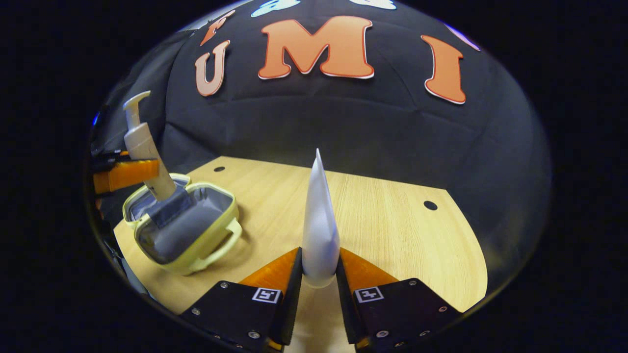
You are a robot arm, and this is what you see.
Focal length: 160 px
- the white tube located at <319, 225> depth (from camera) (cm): 10.4
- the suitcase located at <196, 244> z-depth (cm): 20.9
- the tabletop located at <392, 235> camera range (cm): 33.4
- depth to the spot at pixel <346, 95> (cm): 37.1
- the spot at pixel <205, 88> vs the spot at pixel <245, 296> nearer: spot at pixel <245, 296>
